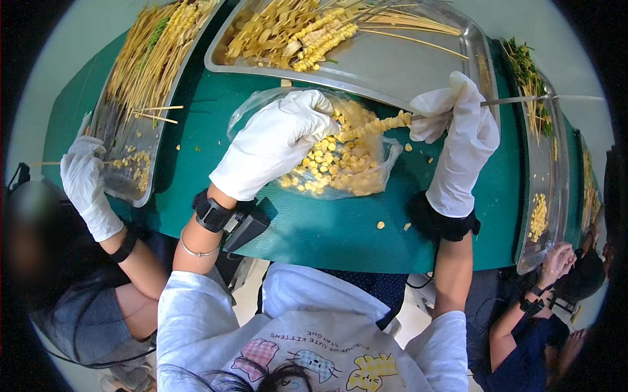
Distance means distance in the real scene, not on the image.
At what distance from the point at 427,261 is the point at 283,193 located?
0.249 meters

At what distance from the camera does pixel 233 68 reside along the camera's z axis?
8.66 inches

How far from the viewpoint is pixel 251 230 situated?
24.7 centimetres

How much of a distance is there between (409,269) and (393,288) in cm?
14.1

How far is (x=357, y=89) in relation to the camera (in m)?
0.218

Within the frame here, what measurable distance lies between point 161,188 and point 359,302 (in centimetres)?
42.7

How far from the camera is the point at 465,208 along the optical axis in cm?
17.1

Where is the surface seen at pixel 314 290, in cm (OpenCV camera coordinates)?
(0.3, 18.3, 35.8)

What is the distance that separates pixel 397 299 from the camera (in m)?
0.391

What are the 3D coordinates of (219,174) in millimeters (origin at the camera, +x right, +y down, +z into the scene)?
(-102, -23, 203)

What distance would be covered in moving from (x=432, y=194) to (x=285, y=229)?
0.201 metres

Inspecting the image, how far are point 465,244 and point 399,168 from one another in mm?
146

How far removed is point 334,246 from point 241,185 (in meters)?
0.157

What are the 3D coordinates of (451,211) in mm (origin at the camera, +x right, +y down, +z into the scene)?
(148, 16, 179)

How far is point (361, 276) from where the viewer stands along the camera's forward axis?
14.86 inches

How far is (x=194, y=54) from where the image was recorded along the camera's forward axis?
0.866 feet

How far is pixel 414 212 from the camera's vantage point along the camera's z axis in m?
0.272

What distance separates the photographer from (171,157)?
276 millimetres
